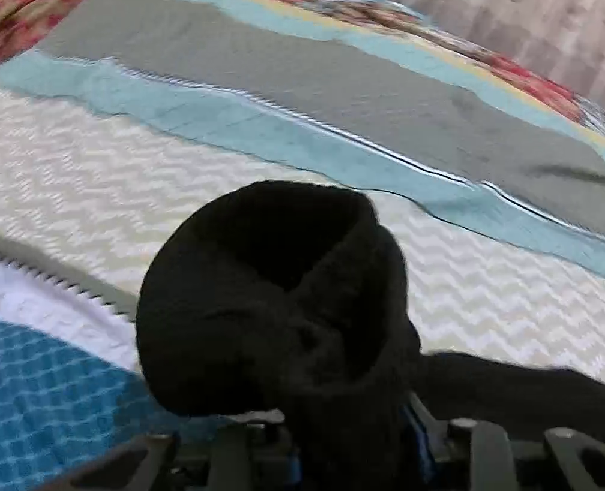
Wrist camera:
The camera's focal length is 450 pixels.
Report the depth difference of the spot at pixel (364,153) with respect to the spot at pixel (505,469).
46.9 cm
What is the distance between the camera and the spot at pixel (409,249)?
42.5 cm
Is the spot at pixel (248,68) nearer the camera than the spot at pixel (490,244), or is it the reverse?
the spot at pixel (490,244)
Could you estimate how far the spot at pixel (456,157) is from the camera?
57.3 cm
